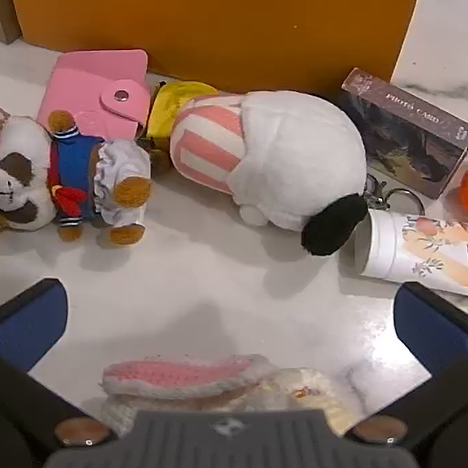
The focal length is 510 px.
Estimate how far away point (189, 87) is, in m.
0.348
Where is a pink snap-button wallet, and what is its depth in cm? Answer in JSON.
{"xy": [99, 96], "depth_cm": 34.1}
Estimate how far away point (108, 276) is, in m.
0.284
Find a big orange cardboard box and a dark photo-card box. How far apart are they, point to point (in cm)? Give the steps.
Big orange cardboard box: at (213, 5), depth ≈ 31.6 cm
Dark photo-card box: at (408, 129), depth ≈ 29.6 cm
Difference in the image plane ≈ 14.4 cm
Depth difference = 31.6 − 29.6 = 2.0 cm
Straight-line distance = √(difference in the image plane² + depth difference²) = √(14.4² + 2.0²) = 14.5 cm
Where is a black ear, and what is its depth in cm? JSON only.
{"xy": [335, 225], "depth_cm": 26.0}
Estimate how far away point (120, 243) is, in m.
0.273
